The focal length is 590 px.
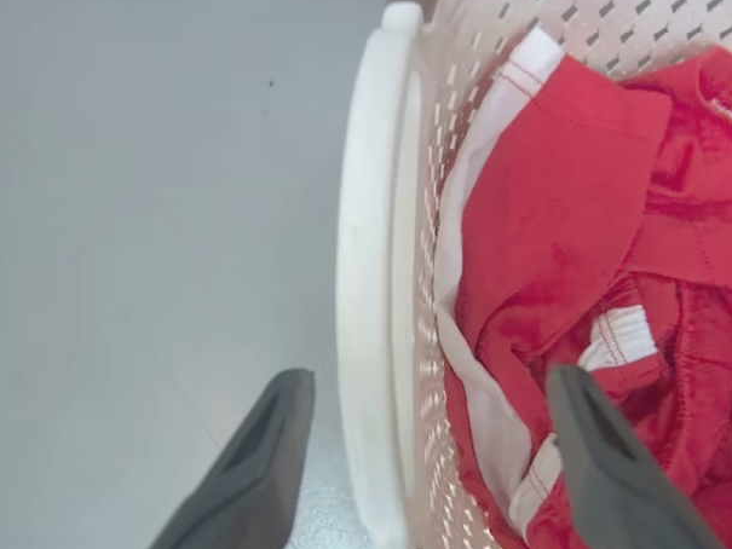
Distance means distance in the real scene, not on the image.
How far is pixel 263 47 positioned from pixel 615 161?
0.136 metres

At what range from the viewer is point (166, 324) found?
0.221 metres

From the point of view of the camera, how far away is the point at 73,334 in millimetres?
220

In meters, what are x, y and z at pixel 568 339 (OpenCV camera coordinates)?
(0.070, 0.022, 0.200)

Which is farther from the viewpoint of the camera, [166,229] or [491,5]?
[166,229]

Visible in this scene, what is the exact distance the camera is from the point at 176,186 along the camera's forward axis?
0.229 m

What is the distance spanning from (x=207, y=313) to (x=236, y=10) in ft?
0.375

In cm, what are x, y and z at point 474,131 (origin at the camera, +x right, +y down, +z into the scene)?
(3.2, -4.1, 17.5)

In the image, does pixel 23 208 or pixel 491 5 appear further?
pixel 23 208

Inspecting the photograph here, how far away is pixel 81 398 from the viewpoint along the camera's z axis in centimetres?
21.7

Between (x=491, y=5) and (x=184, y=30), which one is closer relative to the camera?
(x=491, y=5)

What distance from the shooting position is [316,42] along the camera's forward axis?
239mm

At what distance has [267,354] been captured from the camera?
0.722ft

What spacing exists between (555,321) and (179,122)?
0.152 meters

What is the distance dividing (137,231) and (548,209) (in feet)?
0.471

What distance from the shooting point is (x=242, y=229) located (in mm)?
228

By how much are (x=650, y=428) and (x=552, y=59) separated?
0.121 metres

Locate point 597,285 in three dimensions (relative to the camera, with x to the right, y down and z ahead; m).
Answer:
(0.075, 0.004, 0.188)

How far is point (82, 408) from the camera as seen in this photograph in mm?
216

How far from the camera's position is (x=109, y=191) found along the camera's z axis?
8.99 inches

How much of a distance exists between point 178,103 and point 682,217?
0.605ft
